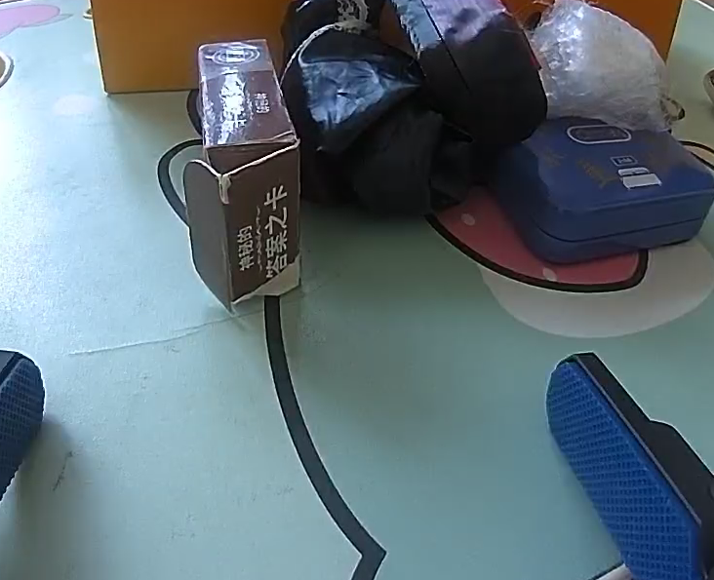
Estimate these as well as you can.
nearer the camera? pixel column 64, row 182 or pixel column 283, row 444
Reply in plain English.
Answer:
Out of pixel column 64, row 182 and pixel column 283, row 444, closest to the camera is pixel column 283, row 444.
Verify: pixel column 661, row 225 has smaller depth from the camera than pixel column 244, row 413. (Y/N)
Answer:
N
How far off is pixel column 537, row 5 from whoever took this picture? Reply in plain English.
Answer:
Pixel column 537, row 5 has a depth from the camera of 19.4 centimetres.
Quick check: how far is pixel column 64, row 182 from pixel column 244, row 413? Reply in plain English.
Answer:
The estimated distance from pixel column 244, row 413 to pixel column 64, row 182 is 9.6 centimetres.
